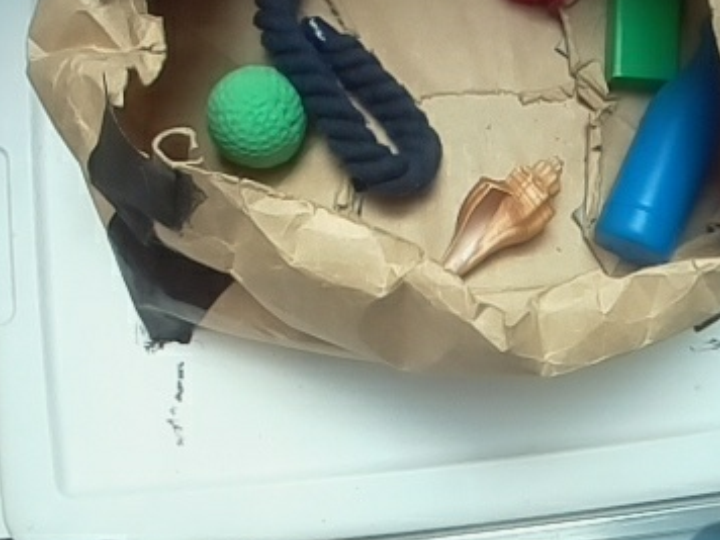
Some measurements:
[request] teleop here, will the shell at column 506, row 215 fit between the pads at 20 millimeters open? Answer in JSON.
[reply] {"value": false}
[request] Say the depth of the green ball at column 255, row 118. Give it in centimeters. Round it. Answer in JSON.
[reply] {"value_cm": 27}
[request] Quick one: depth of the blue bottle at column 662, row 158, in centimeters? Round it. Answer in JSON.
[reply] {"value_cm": 27}
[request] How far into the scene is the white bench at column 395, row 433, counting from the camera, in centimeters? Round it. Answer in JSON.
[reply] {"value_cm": 29}
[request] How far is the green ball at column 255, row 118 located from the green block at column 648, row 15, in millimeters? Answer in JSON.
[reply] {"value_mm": 178}
